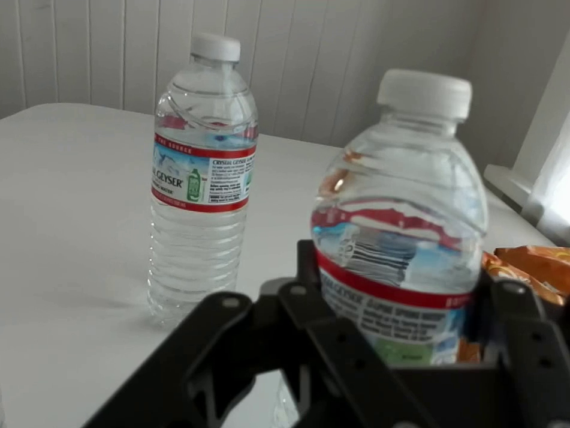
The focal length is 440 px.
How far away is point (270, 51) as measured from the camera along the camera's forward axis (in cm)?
105.7

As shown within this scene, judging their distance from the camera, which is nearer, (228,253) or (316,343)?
(316,343)

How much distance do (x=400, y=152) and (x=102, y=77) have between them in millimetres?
1150

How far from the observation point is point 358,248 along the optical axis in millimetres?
132

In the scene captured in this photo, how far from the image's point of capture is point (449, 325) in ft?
0.426

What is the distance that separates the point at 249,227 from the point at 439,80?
0.364 meters

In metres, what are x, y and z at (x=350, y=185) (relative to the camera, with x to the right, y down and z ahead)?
(0.020, -0.009, 0.137)

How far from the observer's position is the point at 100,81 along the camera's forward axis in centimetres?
112.5

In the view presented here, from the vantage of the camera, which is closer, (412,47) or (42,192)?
(42,192)

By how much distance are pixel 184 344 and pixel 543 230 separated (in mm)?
668

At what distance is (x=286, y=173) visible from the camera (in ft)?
2.114

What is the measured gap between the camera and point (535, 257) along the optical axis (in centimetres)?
45.7

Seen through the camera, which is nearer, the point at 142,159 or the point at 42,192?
the point at 42,192

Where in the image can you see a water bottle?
(401,173)

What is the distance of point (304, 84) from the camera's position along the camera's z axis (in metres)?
1.080

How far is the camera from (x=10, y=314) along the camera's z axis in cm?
30.2

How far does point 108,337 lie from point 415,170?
0.815 ft

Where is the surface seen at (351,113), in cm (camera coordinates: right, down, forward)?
(16.8, -25.4, 110.4)
